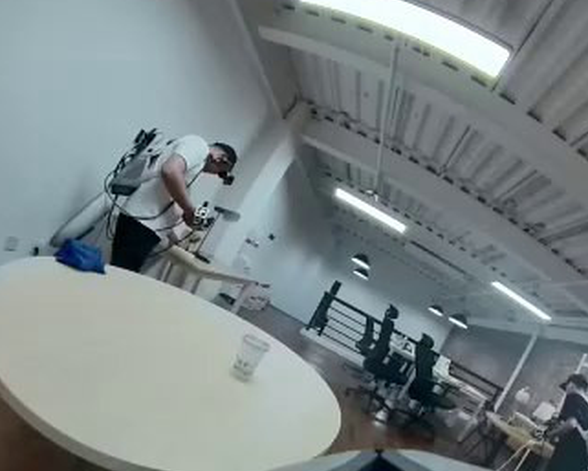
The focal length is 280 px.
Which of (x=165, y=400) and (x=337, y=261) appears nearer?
(x=165, y=400)

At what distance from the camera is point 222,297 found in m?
3.631

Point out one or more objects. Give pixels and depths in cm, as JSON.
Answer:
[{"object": "person", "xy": [173, 193], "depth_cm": 142.8}]

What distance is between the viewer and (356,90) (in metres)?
2.761

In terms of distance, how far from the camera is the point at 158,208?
4.861ft

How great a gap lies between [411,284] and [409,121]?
282.7 cm

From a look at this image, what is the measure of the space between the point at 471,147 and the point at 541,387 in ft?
12.190

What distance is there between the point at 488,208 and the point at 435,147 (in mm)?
967

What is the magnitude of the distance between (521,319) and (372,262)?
2.827 m

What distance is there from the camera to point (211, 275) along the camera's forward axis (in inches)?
79.47

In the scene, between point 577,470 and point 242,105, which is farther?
point 242,105

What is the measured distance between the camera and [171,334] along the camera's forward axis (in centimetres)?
69.1

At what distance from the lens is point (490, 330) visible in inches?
154.10

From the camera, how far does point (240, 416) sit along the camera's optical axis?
0.454m

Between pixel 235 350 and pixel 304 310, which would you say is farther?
pixel 304 310

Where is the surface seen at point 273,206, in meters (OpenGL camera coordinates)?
(-0.305, 0.443, -4.442)

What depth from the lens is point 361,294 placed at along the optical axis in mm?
4594

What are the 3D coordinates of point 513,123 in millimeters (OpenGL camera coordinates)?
(1407, 886, -1539)
